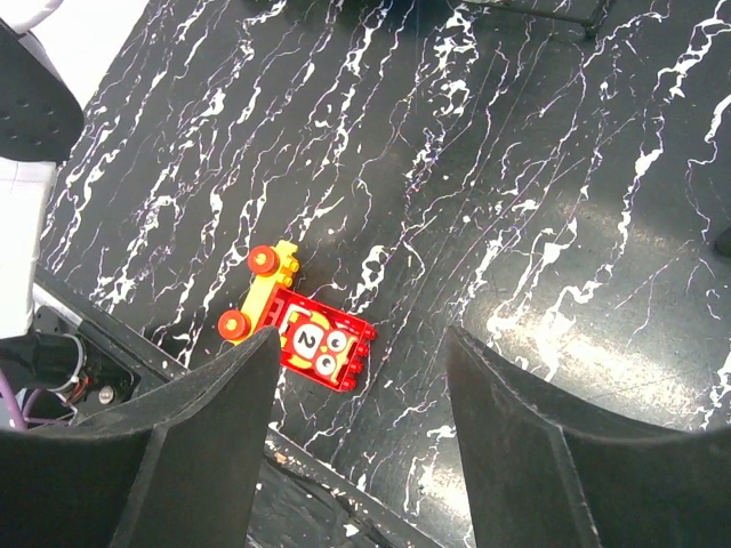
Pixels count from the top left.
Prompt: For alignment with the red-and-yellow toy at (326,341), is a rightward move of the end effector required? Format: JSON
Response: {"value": false}

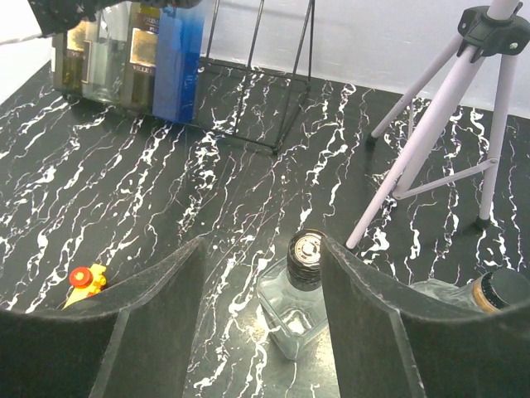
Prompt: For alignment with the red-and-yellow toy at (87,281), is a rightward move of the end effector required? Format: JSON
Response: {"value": false}

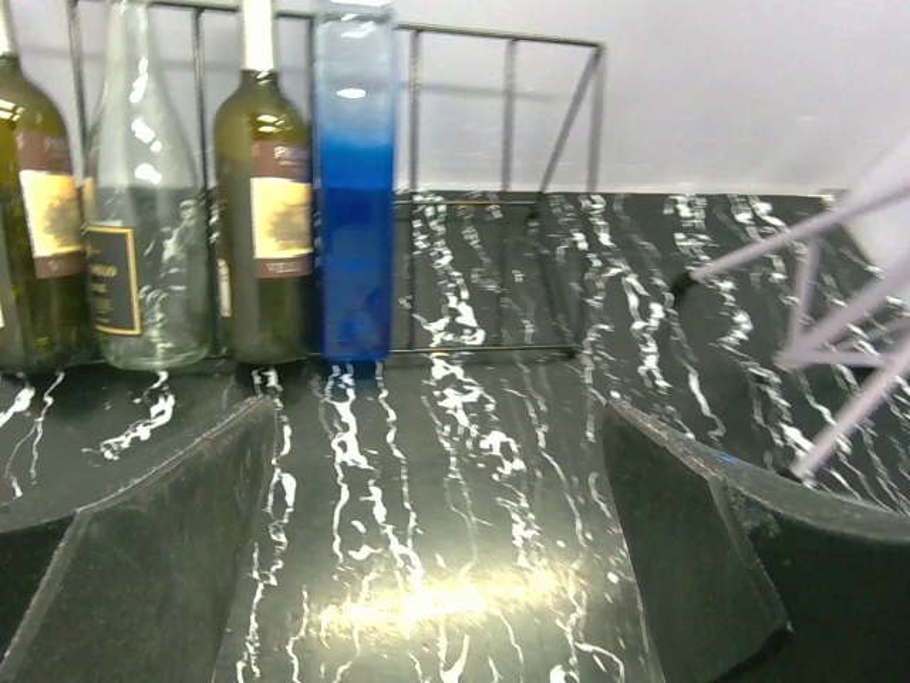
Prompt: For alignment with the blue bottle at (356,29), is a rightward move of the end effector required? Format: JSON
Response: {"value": false}

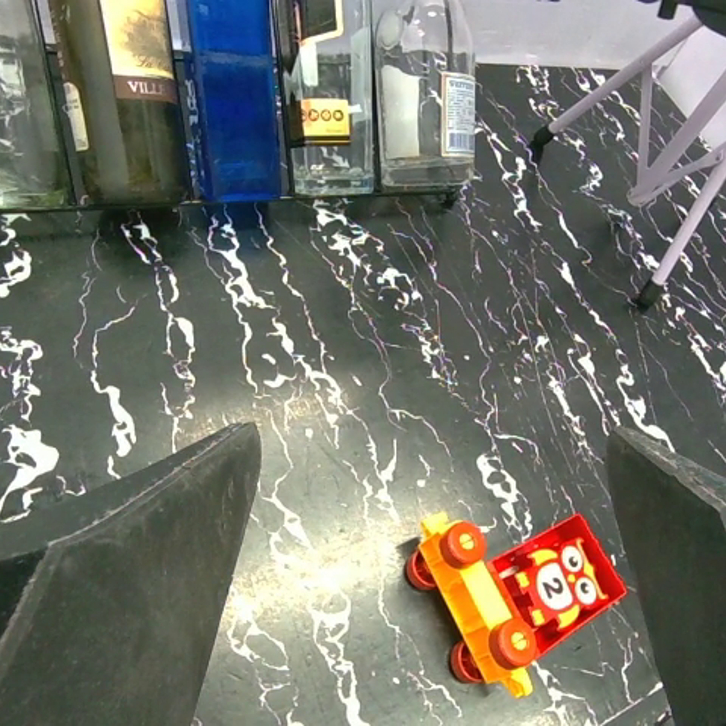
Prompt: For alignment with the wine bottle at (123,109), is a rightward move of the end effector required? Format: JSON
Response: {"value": false}

